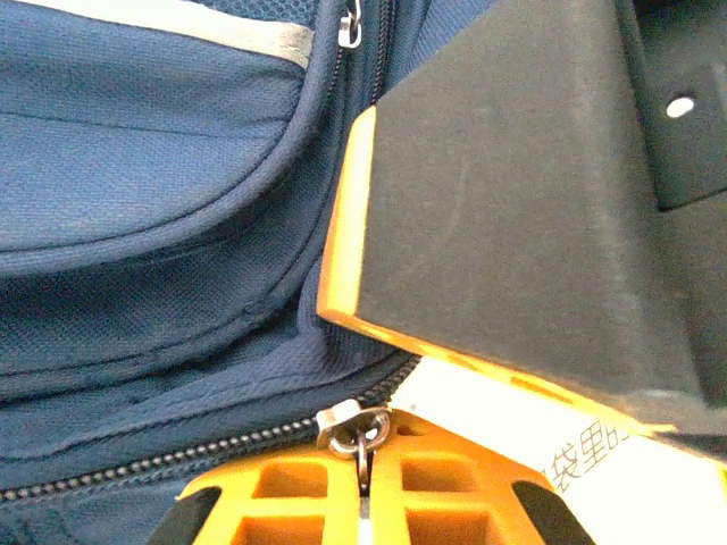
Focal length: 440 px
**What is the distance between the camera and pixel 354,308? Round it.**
About 6cm.

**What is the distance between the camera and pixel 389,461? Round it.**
About 7cm.

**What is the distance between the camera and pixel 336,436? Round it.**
About 8cm.

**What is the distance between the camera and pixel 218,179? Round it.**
About 11cm.

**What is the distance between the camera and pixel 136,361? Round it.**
About 11cm.

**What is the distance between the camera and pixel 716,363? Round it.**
About 4cm.

